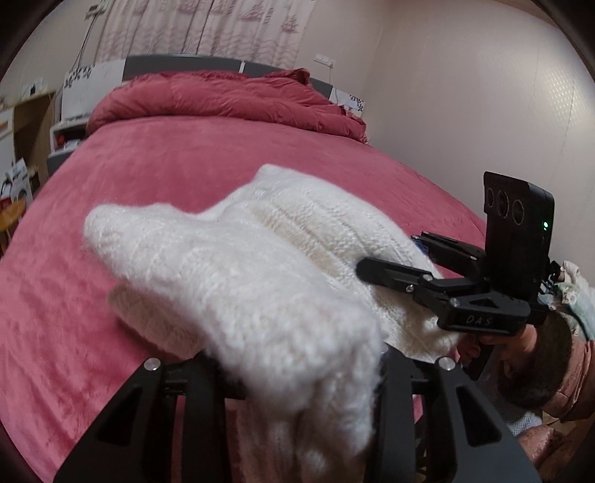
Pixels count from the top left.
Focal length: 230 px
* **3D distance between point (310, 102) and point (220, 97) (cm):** 77
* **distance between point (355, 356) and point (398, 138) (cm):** 236
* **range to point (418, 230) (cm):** 48
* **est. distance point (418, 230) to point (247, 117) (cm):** 94
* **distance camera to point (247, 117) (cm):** 97
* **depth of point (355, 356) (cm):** 7
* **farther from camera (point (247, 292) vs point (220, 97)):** point (220, 97)
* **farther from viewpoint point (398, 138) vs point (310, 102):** point (398, 138)
